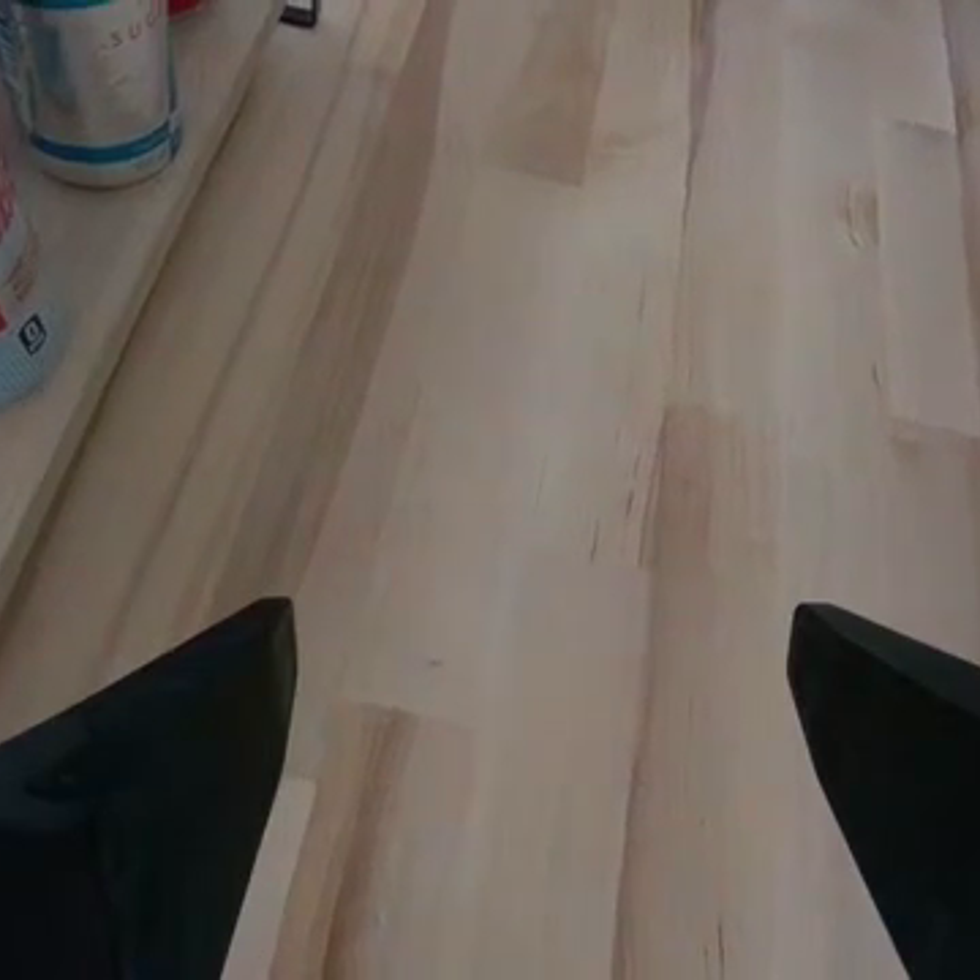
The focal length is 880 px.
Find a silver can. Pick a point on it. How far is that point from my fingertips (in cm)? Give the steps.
Where the fingertips would meet: at (567, 653), depth ≈ 11.0 cm
Silver can: at (83, 50), depth ≈ 24.6 cm
Forward = object depth − fingertip depth = 24.6 − 11.0 = 13.6 cm
Right of the fingertips ≈ -12.4 cm
Down from the fingertips ≈ -14.5 cm
Straight-line distance = √(forward² + right² + down²) = √(13.6² + (-12.4)² + (-14.5)²) = 23.4 cm
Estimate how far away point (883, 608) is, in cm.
31.3
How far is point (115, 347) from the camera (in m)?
0.27
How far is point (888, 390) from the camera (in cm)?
36.0
